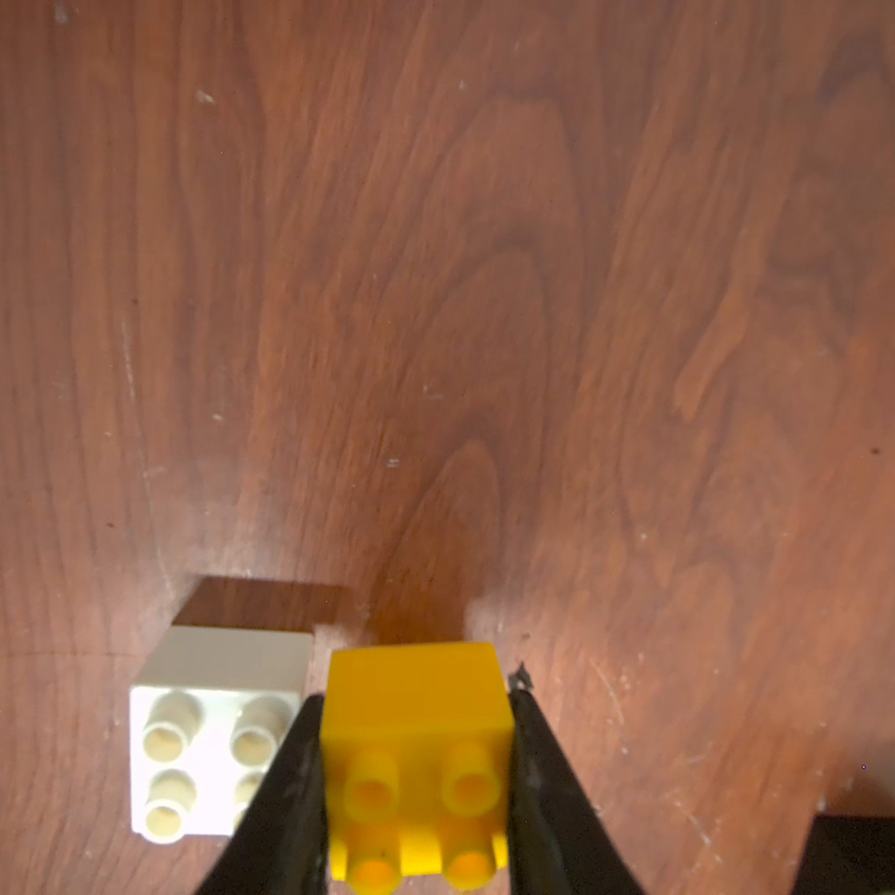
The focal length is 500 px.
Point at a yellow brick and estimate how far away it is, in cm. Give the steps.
Position in the image: (415, 735)
Opposite edges: (325, 773), (508, 764)
Size in pixels = √((508 − 325)² + (773 − 764)²) = 183 px
Actual size ≈ 2.8 cm
Distance from the camera = focal length × actual size ÷ size in pixels = 500 × 2.8 ÷ 183 = 7.7 cm
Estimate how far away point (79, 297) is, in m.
0.093
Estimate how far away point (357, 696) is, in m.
0.082
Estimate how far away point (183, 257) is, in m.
0.093
